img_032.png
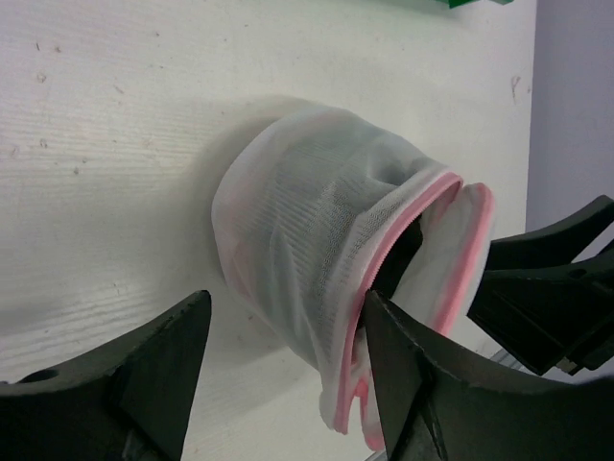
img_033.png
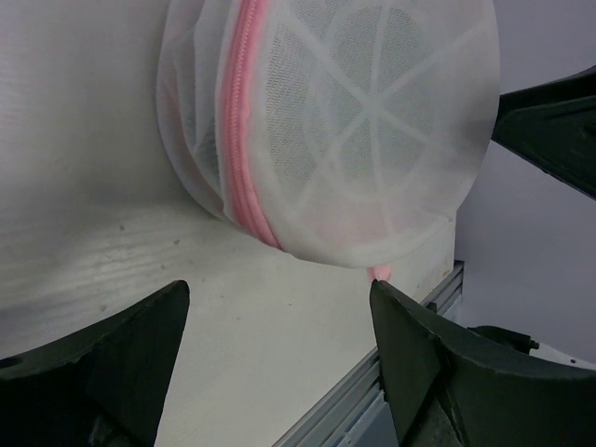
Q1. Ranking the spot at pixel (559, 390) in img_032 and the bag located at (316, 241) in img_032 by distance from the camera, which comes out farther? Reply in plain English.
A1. The bag located at (316, 241) in img_032 is further away.

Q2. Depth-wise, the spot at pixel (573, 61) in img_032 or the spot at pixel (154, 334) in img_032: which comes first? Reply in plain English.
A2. It looks like the spot at pixel (154, 334) in img_032 is nearer.

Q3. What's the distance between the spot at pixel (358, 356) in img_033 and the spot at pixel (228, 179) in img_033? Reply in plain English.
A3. Close to 34.1 cm.

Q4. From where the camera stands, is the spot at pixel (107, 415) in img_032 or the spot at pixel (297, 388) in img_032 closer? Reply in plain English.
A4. That would be the spot at pixel (107, 415) in img_032.

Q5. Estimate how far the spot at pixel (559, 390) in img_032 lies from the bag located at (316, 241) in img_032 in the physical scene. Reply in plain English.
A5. Around 12.5 cm, point to point.

